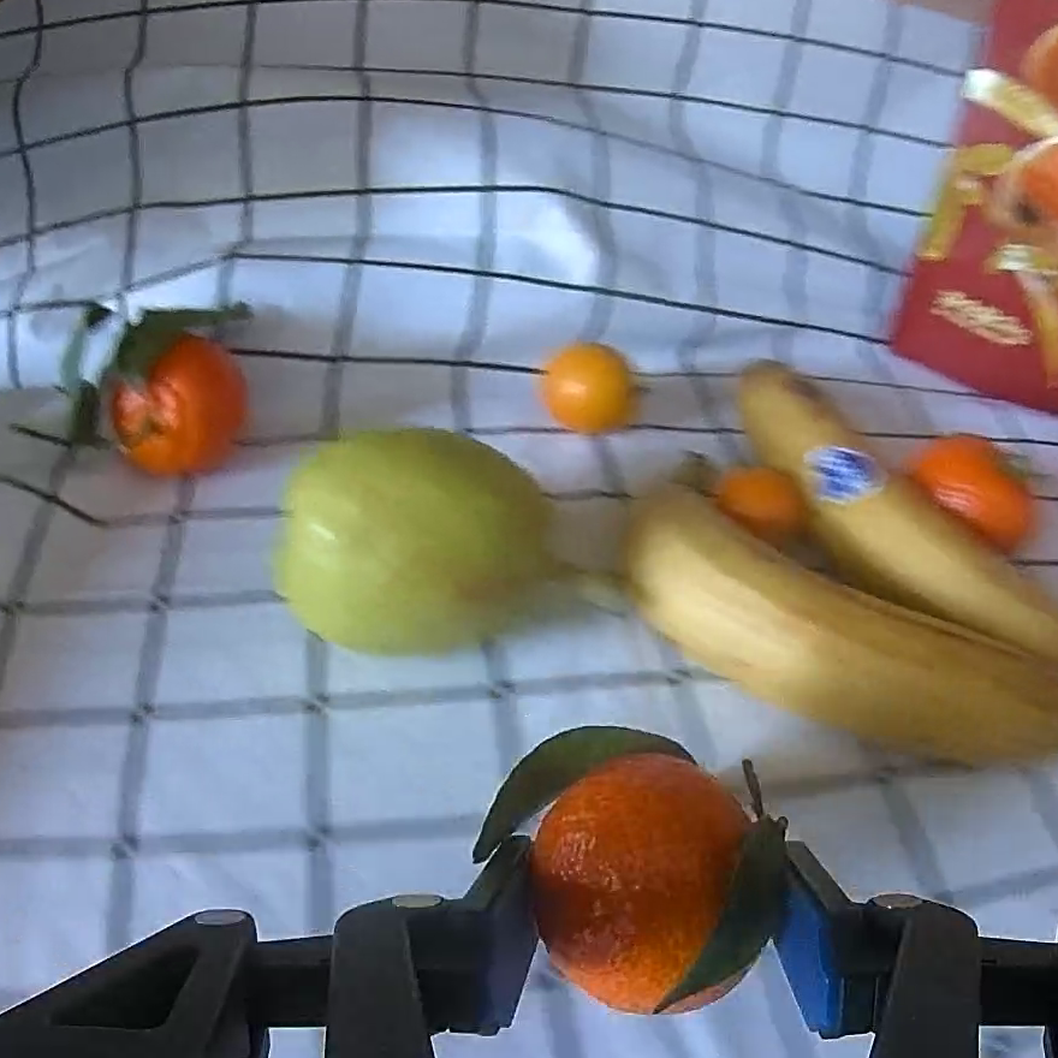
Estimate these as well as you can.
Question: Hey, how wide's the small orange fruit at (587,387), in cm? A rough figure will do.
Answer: About 3 centimetres

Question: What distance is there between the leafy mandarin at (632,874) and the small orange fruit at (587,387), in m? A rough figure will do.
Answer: About 0.21 metres

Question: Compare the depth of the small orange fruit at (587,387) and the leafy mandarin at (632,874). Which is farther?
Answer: The small orange fruit

